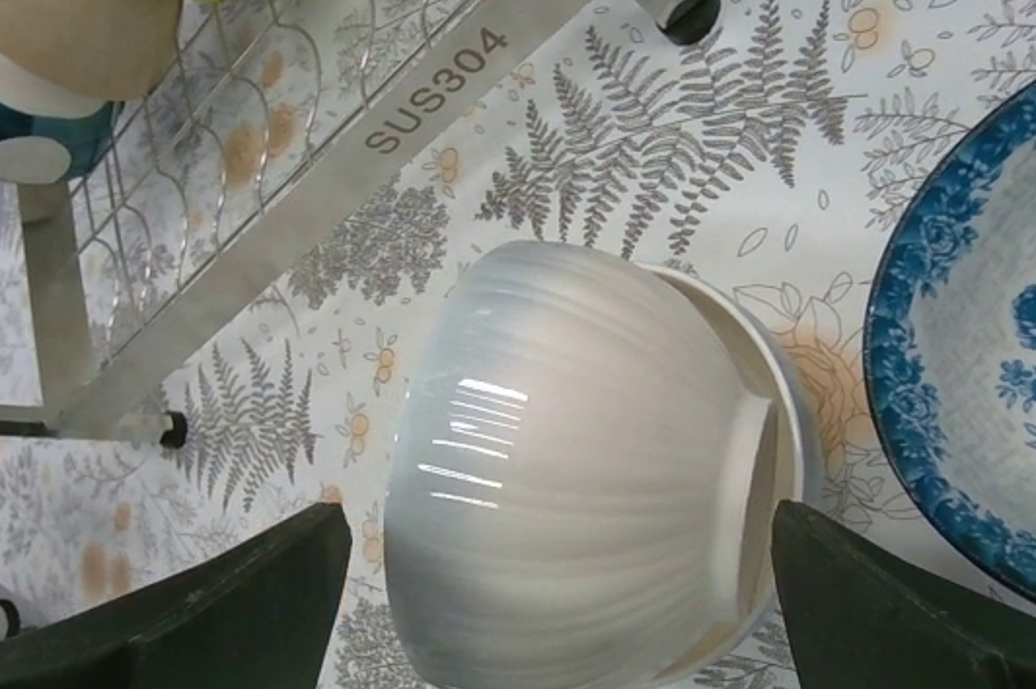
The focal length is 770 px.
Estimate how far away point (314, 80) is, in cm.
40.9
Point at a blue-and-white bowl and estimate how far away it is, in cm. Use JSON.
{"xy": [1025, 345], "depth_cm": 18.5}
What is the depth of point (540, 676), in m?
0.157
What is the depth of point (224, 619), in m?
0.096
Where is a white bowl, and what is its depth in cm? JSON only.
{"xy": [585, 433], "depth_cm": 14.9}
